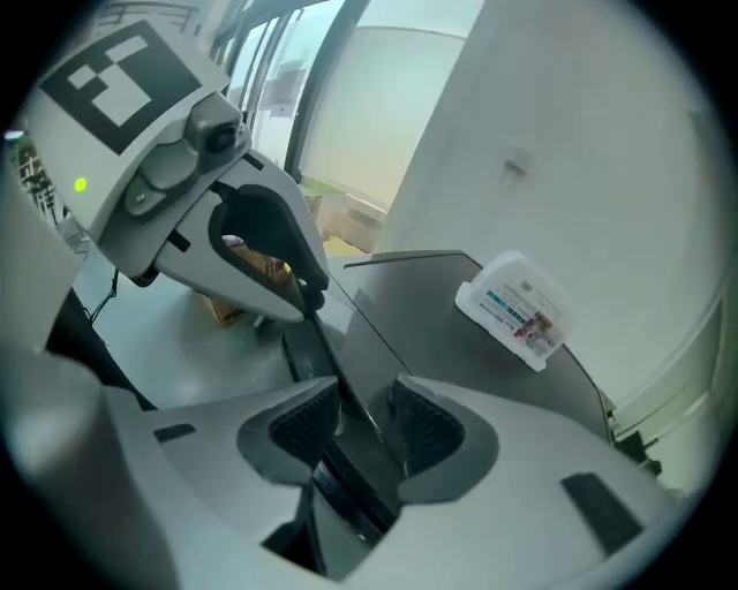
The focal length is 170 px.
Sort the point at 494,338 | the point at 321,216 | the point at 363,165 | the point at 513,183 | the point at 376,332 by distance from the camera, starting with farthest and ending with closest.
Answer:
the point at 321,216 > the point at 363,165 > the point at 513,183 > the point at 494,338 > the point at 376,332

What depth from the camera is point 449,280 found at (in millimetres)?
266

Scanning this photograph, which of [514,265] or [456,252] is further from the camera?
[456,252]

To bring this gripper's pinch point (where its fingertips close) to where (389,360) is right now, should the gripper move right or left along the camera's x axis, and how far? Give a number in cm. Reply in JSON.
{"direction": "right", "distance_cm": 2.2}

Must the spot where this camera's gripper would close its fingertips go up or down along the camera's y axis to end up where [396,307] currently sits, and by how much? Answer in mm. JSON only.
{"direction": "up", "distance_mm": 39}

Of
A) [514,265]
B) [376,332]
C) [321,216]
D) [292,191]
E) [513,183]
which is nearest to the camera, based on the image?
[292,191]

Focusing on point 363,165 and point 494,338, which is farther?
point 363,165

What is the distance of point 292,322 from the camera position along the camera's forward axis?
112 mm

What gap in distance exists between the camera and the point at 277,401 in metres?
0.067

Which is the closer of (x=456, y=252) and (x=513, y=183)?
(x=456, y=252)

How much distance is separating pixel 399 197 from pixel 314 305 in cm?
70.9

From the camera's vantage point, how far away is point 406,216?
0.707 m

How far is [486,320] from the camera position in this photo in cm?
19.8

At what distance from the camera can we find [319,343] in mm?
123

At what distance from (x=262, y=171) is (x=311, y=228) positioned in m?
0.053

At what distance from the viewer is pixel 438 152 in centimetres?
53.2

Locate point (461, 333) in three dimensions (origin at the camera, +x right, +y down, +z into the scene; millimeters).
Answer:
(104, 45, 179)

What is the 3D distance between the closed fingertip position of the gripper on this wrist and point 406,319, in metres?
0.077

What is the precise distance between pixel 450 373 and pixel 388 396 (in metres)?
0.061

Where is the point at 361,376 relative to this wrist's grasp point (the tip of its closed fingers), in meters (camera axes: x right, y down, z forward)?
(0.002, 0.003, 0.003)

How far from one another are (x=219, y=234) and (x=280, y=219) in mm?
43

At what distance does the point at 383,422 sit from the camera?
0.102 meters

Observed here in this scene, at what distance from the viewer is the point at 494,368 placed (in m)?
0.153

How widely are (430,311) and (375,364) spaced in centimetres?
9.7

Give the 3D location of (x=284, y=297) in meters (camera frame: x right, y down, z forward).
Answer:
(-0.054, 0.003, 0.105)

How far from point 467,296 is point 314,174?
4.487ft

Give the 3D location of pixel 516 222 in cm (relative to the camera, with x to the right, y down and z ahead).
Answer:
(56.9, -27.3, 52.8)
